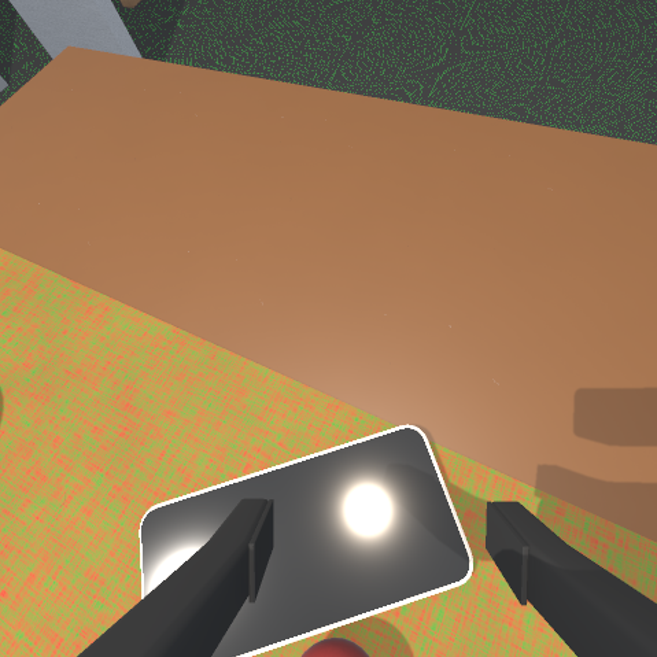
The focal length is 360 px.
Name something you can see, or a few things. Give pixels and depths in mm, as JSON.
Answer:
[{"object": "phone", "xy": [329, 539], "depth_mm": 171}]

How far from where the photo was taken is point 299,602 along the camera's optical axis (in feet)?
0.53

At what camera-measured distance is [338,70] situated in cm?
163.6

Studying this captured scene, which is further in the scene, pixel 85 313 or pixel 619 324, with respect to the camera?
pixel 85 313

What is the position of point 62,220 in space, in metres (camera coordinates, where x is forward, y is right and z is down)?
(0.313, -0.219, -0.089)

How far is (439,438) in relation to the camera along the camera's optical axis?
7.61 inches

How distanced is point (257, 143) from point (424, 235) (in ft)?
0.57

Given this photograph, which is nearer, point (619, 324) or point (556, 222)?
point (619, 324)

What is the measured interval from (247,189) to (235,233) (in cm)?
4.5

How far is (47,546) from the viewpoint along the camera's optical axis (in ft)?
0.65

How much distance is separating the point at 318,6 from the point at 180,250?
2256 millimetres

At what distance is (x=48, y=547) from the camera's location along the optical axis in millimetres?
197

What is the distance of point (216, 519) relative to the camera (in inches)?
7.22

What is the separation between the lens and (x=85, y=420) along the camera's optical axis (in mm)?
228

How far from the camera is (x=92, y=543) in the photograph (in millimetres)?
195

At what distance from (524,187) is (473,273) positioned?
8.7 cm

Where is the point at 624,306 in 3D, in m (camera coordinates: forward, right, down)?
(0.211, 0.182, -0.013)

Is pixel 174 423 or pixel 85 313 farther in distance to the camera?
pixel 85 313
